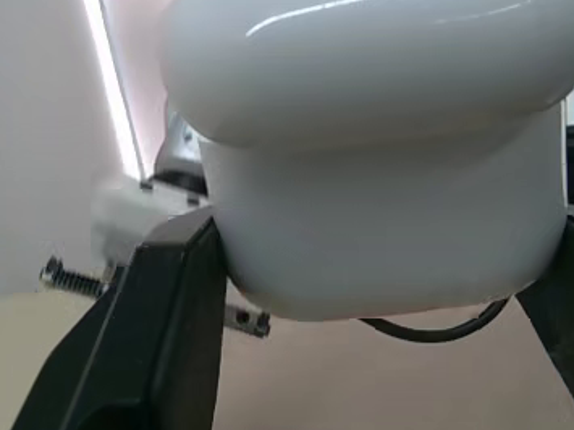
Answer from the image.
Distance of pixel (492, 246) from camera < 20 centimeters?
yes
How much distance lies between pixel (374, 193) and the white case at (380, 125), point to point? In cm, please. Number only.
1.2
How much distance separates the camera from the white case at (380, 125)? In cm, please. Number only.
7.2
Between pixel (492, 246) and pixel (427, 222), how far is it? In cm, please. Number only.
1.0
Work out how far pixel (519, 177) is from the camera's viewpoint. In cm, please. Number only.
8.1
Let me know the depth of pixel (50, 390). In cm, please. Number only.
6.5
